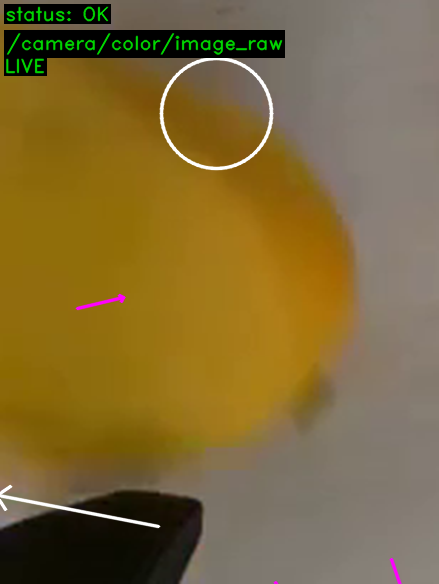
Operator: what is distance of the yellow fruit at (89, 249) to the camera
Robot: Approximately 109 millimetres
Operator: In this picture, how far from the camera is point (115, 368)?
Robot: Approximately 113 millimetres
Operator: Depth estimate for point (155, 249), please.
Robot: Approximately 108 millimetres
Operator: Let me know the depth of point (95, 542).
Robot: Approximately 102 millimetres
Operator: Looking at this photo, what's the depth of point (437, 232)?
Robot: Approximately 155 millimetres
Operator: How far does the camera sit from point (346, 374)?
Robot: Approximately 161 millimetres
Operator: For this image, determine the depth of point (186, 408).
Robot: Approximately 115 millimetres
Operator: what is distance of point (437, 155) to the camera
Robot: Approximately 152 millimetres
